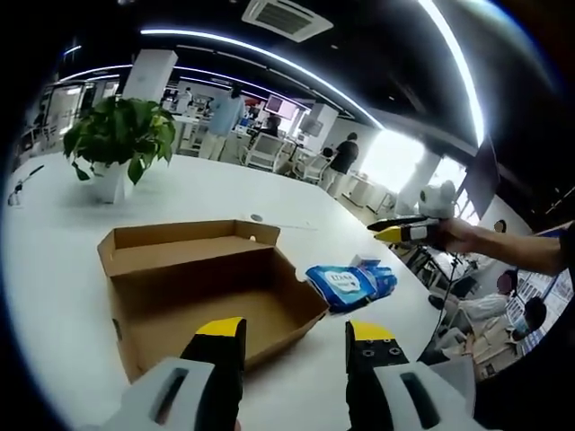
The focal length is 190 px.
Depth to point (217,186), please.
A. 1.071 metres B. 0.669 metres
B.
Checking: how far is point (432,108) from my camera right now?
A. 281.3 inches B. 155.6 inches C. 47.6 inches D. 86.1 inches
D.
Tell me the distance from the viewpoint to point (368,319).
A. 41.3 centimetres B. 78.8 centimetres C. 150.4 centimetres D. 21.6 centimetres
A.
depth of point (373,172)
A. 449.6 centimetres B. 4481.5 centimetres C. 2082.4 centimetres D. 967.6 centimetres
A.
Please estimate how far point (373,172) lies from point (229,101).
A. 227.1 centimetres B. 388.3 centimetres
B.
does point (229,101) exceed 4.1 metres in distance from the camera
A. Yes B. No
B.
